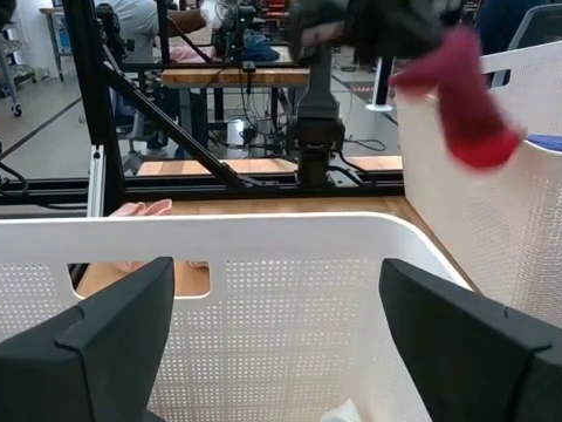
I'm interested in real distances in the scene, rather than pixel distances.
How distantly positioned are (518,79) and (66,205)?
2.597ft

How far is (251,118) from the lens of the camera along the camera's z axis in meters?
2.984

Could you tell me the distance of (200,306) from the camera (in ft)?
0.732

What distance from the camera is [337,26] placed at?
0.357m

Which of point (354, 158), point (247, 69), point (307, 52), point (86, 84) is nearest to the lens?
point (307, 52)

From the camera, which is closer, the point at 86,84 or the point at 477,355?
the point at 477,355

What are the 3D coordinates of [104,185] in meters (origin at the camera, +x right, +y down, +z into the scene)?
(-0.292, -0.042, 0.605)

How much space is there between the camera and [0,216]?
0.627 metres

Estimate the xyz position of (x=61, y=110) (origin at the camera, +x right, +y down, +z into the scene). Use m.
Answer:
(-2.302, -1.053, 3.765)

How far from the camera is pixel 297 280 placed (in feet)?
0.729

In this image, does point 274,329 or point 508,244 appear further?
point 508,244

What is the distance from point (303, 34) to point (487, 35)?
275.8cm

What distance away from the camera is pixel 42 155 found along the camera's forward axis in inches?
112.26

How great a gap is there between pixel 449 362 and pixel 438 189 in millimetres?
503

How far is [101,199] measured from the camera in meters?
0.591

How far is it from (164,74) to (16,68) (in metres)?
3.854

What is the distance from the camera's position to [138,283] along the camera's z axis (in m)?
0.080

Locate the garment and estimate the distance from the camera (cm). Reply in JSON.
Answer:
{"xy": [464, 104], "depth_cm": 32.4}
